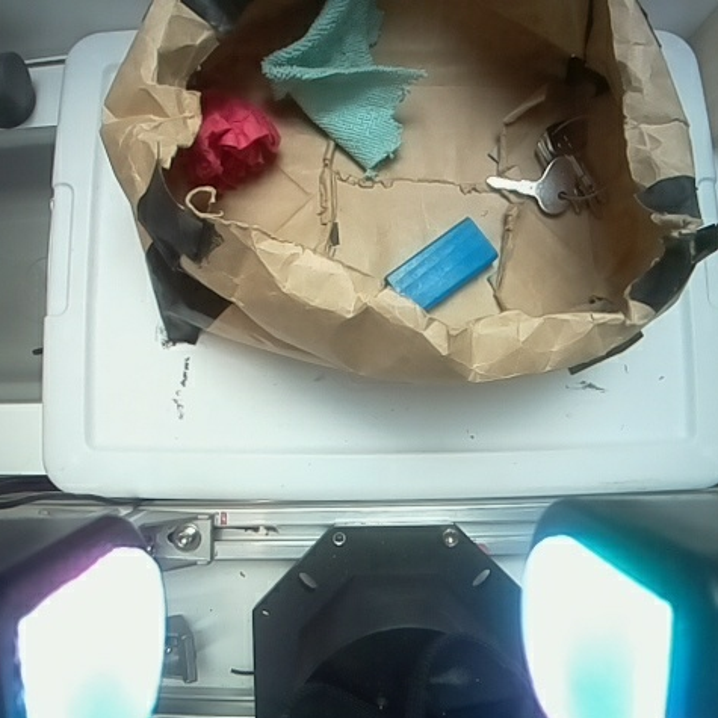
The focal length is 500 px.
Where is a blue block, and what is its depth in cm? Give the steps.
Pixel: (434, 272)
Endpoints: (427, 247), (459, 290)
Size in pixels = √((459 - 427)² + (290 - 247)²) = 54 px
Physical size ≈ 3.0 cm
Distance from the camera = focal length × physical size / size in pixels = 500 × 3.0 / 54 = 27.8 cm
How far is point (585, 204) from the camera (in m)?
0.29
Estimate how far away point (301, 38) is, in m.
0.26
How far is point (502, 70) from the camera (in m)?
0.30
